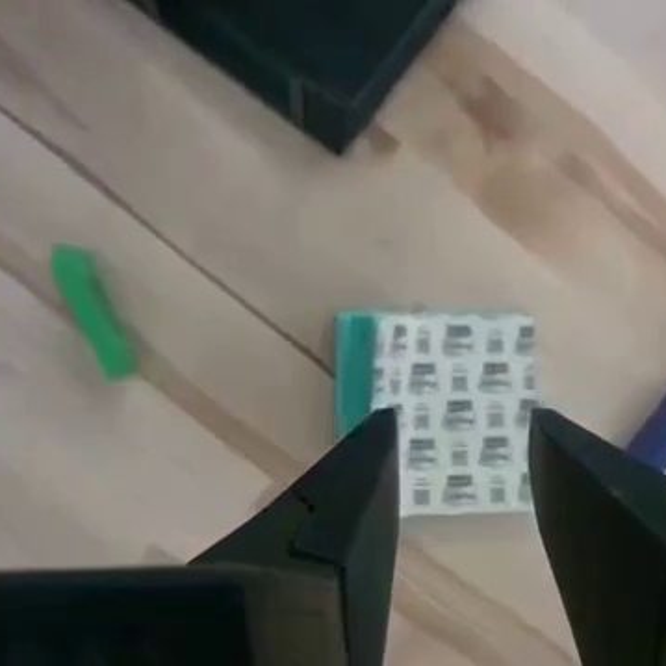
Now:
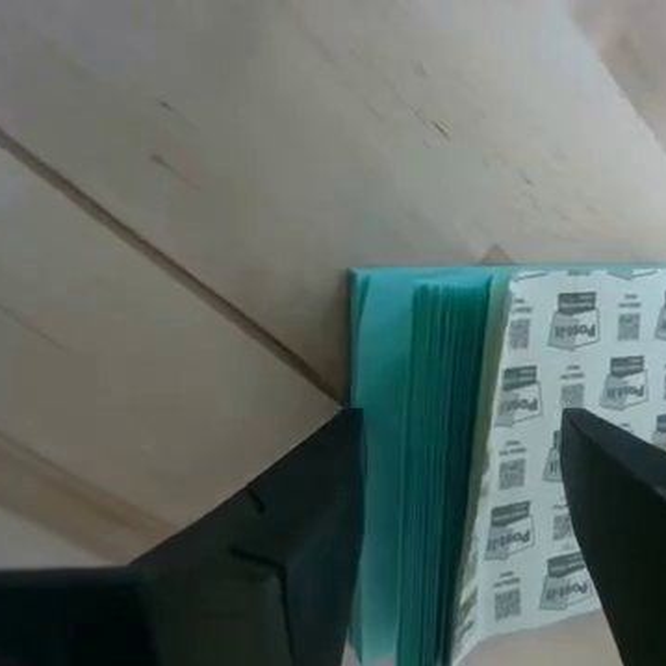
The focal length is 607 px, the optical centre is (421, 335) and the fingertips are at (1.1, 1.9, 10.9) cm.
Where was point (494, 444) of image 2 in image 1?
[409, 403]
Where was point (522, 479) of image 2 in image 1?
[427, 425]
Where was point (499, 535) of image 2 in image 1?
[416, 456]
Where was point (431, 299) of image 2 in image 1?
[369, 327]
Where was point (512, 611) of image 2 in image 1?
[425, 501]
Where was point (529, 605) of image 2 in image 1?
[435, 500]
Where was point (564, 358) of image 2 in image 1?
[453, 361]
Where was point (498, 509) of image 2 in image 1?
[413, 440]
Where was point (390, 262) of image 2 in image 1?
[362, 310]
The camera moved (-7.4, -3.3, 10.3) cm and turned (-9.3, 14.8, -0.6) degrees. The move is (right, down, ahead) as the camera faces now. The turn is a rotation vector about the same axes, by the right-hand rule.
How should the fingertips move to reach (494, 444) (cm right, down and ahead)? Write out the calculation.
Same point in image 1: (409, 403)
Lens distortion: small
Corrected for the turn = (409, 403) rotated by (9.3, -14.8, 0.6) degrees = (248, 303)
Parallax in x = 248 - 494 = -246 px
Pixels from centre = 248 - 421 = -173 px
Depth = (focal length * move right - pixels from centre * move ahead) / parallax = (607 * (-7.4) - (-173) * 10.3) / (-246) = (-4491.8 - (-1781.9)) / (-246) = -2709.9 / (-246) = 11.0 cm
Right of the camera = (x - centre x) * depth / focal length = (494 - 421) * 11.0 / 607 = 1.3 cm
Down from the camera = (y - centre y) * depth / focal length = (444 - 335) * 11.0 / 607 = 2.0 cm
From the fingertips = (right, down, depth) - fingertips = (1.3, 2.0, 11.0) - (1.1, 1.9, 10.9) = (0.2, 0.1, 0.1) cm
Would the fingertips close on that exact spot? yes
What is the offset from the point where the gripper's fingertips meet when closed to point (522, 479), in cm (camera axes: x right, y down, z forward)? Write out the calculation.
Same point in image 1: (427, 425)
Lens distortion: small
Corrected for the turn = (427, 425) rotated by (9.3, -14.8, 0.6) degrees = (267, 326)
Parallax in x = 267 - 522 = -255 px
Pixels from centre = 267 - 421 = -154 px
Depth = (focal length * move right - pixels from centre * move ahead) / parallax = (607 * (-7.4) - (-154) * 10.3) / (-255) = (-4491.8 - (-1586.2)) / (-255) = -2905.6 / (-255) = 11.4 cm
Right of the camera = (x - centre x) * depth / focal length = (522 - 421) * 11.4 / 607 = 1.9 cm
Down from the camera = (y - centre y) * depth / focal length = (479 - 335) * 11.4 / 607 = 2.7 cm
From the fingertips = (right, down, depth) - fingertips = (1.9, 2.7, 11.4) - (1.1, 1.9, 10.9) = (0.8, 0.8, 0.5) cm
Would the fingertips close on that exact spot? yes
